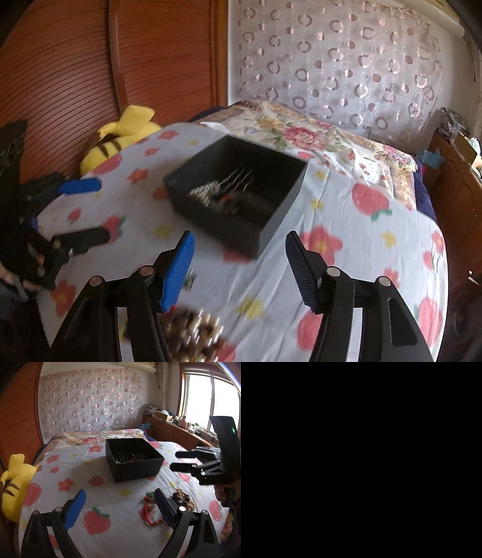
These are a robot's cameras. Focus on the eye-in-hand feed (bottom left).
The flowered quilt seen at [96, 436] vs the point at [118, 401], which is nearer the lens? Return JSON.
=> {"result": "flowered quilt seen at [96, 436]"}
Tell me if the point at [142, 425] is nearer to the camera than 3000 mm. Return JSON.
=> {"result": true}
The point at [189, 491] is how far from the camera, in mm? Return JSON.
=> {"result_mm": 195}
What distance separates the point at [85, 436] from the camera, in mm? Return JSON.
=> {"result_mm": 1147}
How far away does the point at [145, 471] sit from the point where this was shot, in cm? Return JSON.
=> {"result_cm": 21.9}
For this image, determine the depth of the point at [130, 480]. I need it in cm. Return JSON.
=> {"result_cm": 22.3}
